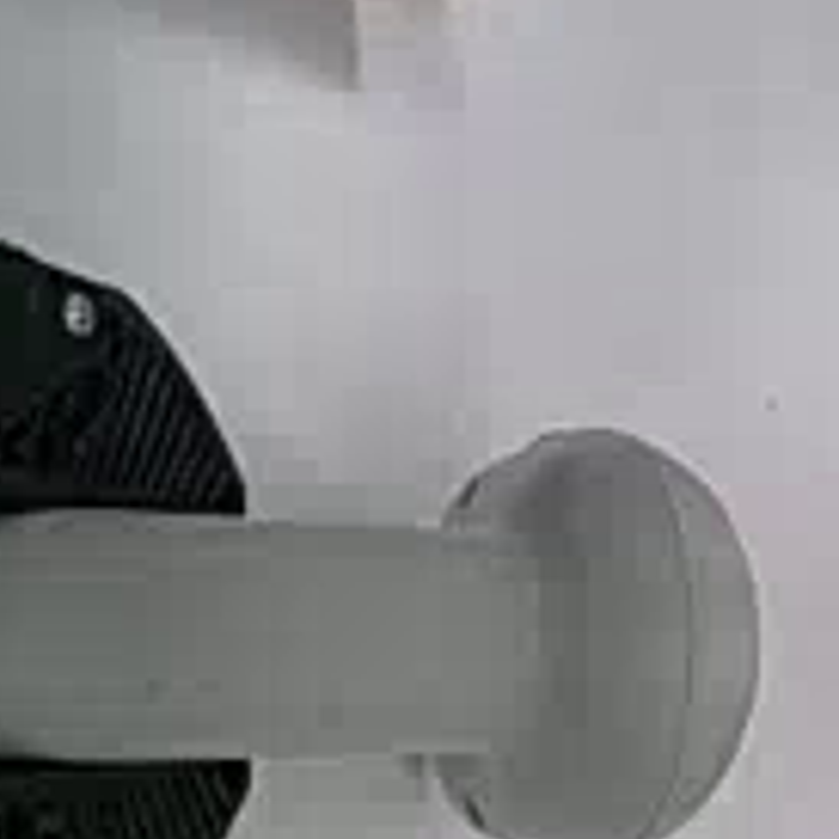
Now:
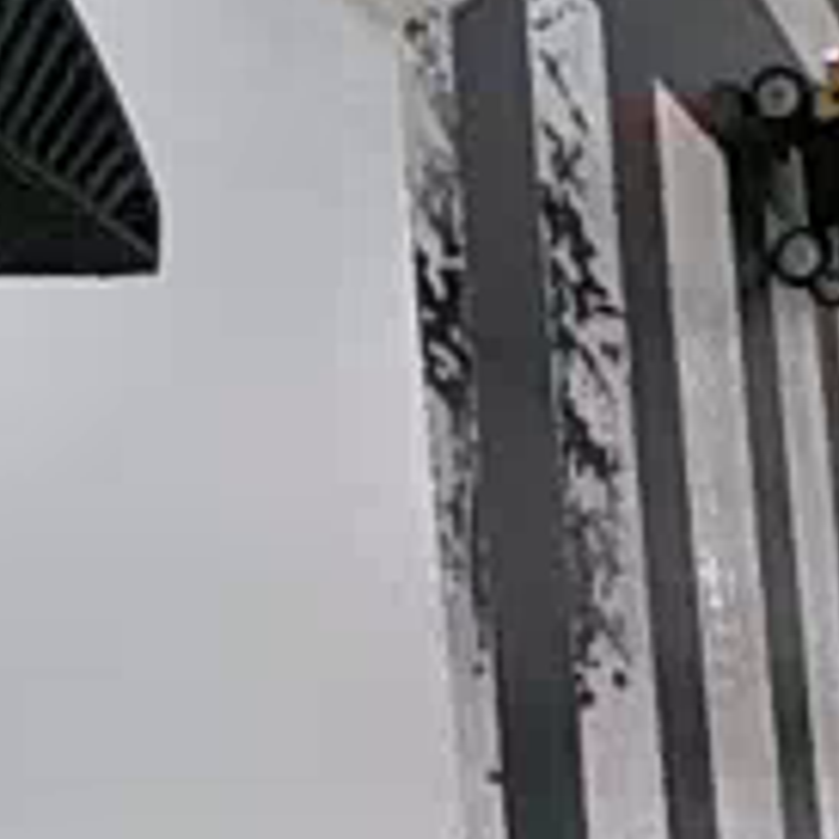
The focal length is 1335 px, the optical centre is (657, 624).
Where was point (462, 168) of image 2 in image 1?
out of view
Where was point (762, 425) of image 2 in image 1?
out of view
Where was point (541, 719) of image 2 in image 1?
out of view
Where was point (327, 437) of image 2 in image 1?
out of view
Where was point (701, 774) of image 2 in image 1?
out of view
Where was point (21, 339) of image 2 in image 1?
out of view
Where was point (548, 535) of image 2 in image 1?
out of view
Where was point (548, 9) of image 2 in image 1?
out of view
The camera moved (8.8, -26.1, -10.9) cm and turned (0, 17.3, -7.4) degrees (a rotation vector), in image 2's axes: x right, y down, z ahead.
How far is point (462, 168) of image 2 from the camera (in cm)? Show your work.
In image 1: out of view, so can't triangulate
Depth ~ 238.6 cm
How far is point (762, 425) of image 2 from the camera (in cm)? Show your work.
In image 1: out of view, so can't triangulate
Depth ~ 401.7 cm
